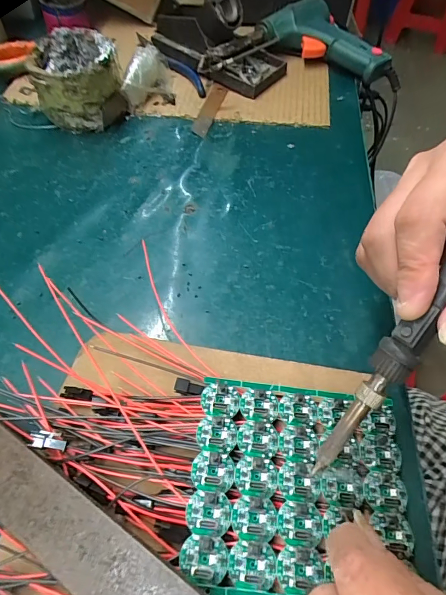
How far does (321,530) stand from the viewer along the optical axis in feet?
0.61

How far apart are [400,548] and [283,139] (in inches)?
13.73

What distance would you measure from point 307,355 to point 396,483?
0.285 ft

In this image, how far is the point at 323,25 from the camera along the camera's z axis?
0.46m

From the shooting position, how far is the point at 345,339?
262mm

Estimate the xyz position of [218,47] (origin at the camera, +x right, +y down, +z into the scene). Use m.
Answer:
(-0.005, -0.281, 0.438)

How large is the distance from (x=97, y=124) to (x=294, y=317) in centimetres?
29.7

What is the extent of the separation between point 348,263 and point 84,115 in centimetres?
30.1

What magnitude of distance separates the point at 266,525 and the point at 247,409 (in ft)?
0.18

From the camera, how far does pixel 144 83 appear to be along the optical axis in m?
0.42

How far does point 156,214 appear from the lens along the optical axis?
1.102 feet

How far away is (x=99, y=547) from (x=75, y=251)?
0.709 ft

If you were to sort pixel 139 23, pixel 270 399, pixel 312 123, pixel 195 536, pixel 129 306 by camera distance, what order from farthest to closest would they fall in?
pixel 139 23, pixel 312 123, pixel 129 306, pixel 270 399, pixel 195 536

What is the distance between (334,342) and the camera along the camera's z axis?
26.0 centimetres

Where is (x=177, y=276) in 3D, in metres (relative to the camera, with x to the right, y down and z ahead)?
(-0.035, -0.016, 0.296)

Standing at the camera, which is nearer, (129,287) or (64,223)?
(129,287)

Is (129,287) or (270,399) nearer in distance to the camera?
(270,399)

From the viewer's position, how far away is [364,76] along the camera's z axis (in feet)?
1.44

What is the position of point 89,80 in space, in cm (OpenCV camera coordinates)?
(-12.8, -20.7, 37.2)

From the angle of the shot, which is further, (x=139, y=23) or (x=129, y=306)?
(x=139, y=23)

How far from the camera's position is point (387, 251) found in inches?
7.23

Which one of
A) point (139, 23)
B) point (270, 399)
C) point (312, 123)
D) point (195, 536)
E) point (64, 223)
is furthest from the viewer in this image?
point (139, 23)

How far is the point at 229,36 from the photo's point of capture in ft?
1.42
